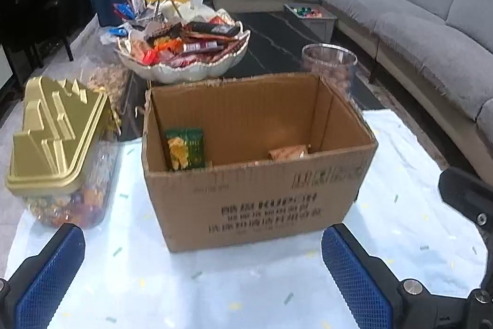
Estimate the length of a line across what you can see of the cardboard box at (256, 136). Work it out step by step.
Actual size ≈ 20.2 cm
Edge pixels: (250, 78), (269, 238)
Size in pixels = √((269 − 250)² + (238 − 78)²) = 161 px
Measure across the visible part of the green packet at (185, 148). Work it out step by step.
Actual size ≈ 4.9 cm
Edge pixels: (169, 150), (204, 146)
Size in pixels = √((204 − 169)² + (150 − 146)²) = 35 px
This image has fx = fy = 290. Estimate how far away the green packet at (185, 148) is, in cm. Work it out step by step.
Depth = focal length × actual size / size in pixels = 290 × 4.9 / 35 = 40.6 cm
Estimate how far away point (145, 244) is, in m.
0.360
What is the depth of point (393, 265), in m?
0.292
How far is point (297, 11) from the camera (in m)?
1.709
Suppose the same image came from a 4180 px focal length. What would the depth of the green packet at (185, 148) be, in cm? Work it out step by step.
Depth = focal length × actual size / size in pixels = 4180 × 4.9 / 35 = 585.2 cm
